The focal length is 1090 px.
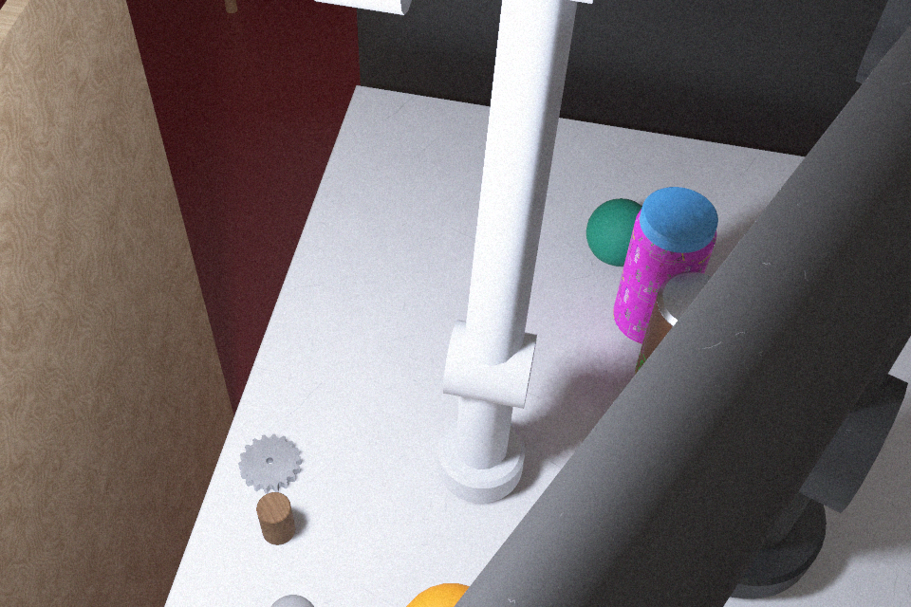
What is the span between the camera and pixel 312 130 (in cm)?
246.9

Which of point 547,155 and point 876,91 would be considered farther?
point 547,155

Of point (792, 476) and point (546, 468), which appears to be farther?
point (546, 468)

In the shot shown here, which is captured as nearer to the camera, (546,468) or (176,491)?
(546,468)

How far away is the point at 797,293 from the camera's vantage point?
43.3cm

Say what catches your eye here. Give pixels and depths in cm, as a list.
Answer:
- jar [662, 252]: 91.9 cm
- gear [273, 471]: 92.6 cm

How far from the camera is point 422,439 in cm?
96.0

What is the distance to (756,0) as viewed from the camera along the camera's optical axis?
110.0cm

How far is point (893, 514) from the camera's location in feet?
3.06

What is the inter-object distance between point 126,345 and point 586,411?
67.4 centimetres

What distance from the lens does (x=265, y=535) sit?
34.98 inches

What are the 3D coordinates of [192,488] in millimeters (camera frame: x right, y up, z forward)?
(-428, -301, 1768)

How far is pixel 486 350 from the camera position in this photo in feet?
2.56

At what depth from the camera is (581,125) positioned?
1200 millimetres

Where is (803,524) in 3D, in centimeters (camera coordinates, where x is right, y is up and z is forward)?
(28.3, -18.0, 88.5)

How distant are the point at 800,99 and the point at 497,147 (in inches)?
24.92

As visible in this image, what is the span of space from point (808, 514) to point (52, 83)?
0.81 m

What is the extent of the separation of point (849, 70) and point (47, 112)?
32.44 inches
